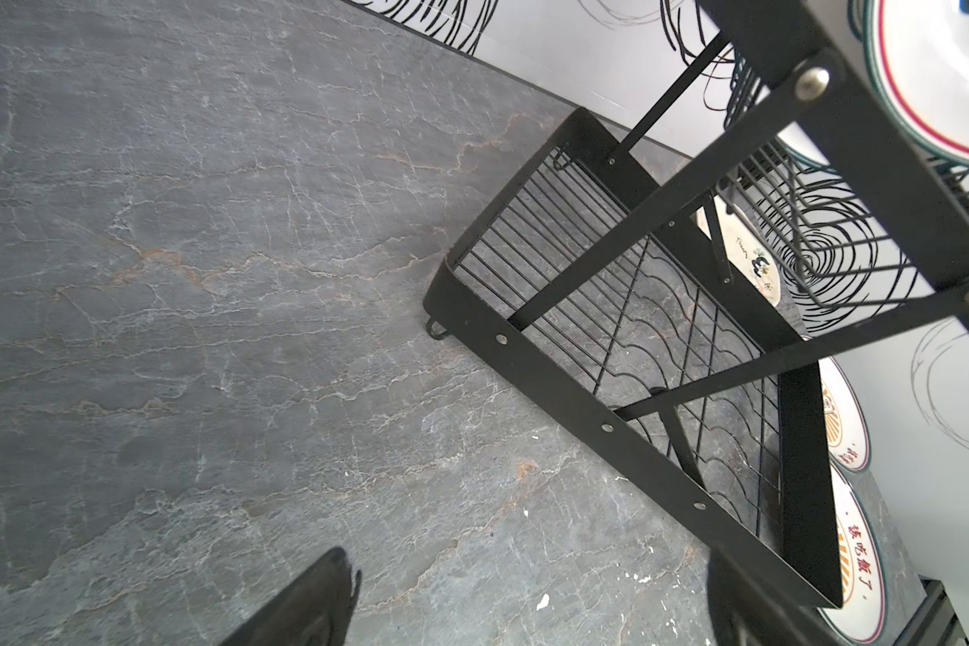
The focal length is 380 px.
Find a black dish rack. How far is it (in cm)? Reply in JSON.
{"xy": [647, 358], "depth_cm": 39.9}
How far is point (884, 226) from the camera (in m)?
0.132
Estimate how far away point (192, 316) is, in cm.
21.6
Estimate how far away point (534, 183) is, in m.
0.402
